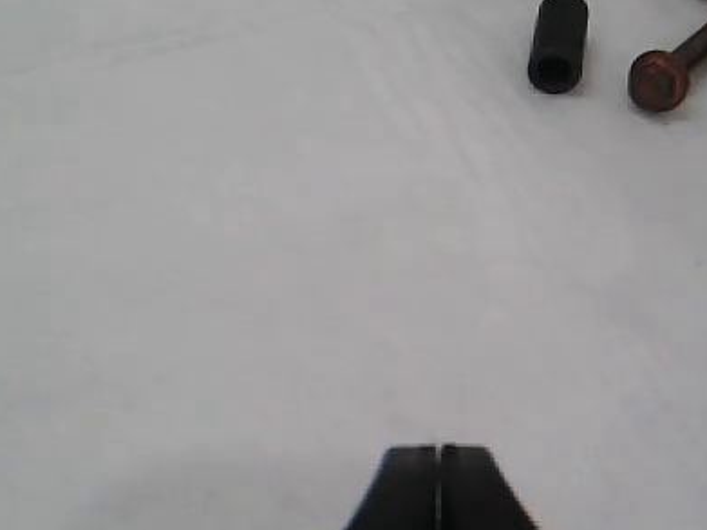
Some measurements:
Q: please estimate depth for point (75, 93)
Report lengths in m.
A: 0.282 m.
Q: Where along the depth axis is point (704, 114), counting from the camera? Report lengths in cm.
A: 28.6 cm.
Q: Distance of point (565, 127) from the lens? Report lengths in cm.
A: 28.0 cm.
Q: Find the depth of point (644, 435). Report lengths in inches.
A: 8.4 in.
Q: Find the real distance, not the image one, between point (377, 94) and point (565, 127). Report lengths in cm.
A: 6.1 cm.
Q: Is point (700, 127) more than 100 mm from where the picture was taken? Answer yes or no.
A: Yes.
